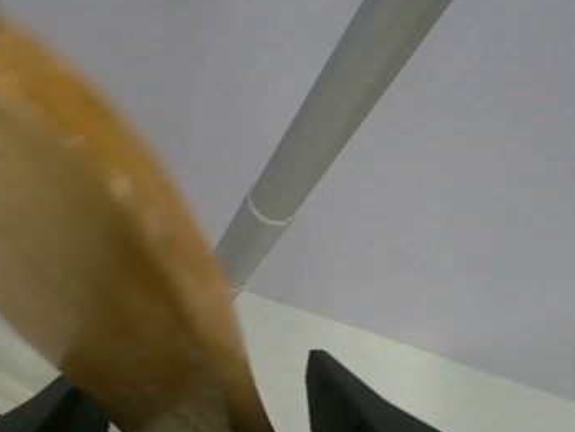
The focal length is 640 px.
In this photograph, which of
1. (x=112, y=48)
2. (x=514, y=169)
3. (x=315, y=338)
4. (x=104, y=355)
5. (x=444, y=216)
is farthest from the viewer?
(x=315, y=338)

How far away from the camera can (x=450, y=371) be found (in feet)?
2.18

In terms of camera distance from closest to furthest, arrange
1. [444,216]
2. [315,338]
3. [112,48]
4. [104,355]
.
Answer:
1. [104,355]
2. [112,48]
3. [444,216]
4. [315,338]

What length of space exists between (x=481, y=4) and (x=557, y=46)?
0.05 metres

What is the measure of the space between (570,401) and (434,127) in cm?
43.6

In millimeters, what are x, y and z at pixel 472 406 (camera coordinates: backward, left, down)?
(-651, -185, 192)

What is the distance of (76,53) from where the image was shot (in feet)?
1.34

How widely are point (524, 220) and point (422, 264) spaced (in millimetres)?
92

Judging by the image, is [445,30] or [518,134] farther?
[518,134]

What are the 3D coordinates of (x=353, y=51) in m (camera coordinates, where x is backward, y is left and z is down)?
(-0.194, -0.018, -0.047)

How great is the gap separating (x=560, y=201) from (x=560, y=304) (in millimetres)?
137

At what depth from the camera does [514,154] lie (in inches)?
17.03

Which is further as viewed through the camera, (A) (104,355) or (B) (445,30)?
(B) (445,30)

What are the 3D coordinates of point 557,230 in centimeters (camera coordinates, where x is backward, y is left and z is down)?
(-48.7, -19.4, 1.2)

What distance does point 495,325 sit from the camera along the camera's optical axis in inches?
23.76

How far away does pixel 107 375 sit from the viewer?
9.6 cm

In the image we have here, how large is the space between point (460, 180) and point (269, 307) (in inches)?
9.29

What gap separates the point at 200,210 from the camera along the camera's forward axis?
1.711 feet

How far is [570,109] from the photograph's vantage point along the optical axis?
1.309ft

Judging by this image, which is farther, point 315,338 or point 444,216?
point 315,338

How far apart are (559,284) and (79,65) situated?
40.4cm

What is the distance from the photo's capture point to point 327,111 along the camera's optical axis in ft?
0.70

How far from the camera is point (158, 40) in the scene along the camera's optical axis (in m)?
0.39
